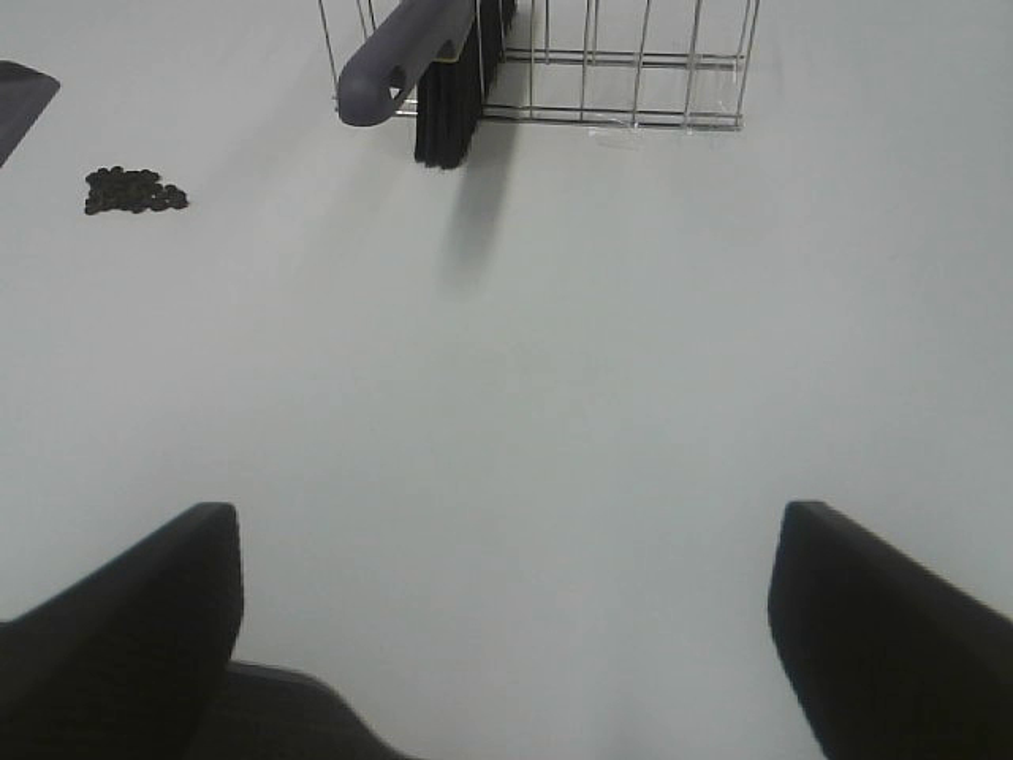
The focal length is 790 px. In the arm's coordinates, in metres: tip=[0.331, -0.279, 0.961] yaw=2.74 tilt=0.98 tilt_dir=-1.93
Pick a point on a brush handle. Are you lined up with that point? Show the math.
Brush handle: at (423, 30)
Where the gripper would land if lowered vertically: below the image
Gap right in the image ≈ -0.048 m
Gap up in the image ≈ 0.348 m
Image right, in the arm's axes = (cos(yaw), sin(yaw)) = (cos(2.74), sin(2.74)) = (-0.920, 0.391)
Image up, in the arm's axes = (-sin(yaw), cos(yaw)) = (-0.391, -0.920)
Move = gap right · image right + gap up · image up = -0.048 · (-0.920, 0.391) + 0.348 · (-0.391, -0.920) = (-0.092, -0.339) m
Goal = tip + move = (0.331, -0.279) + (-0.092, -0.339) = (0.239, -0.618) m
Length of the move = √((-0.092)² + (-0.339)²) = 0.351 m
Lined up (within 0.02 m)? 0.351 ≥ 0.02, so no
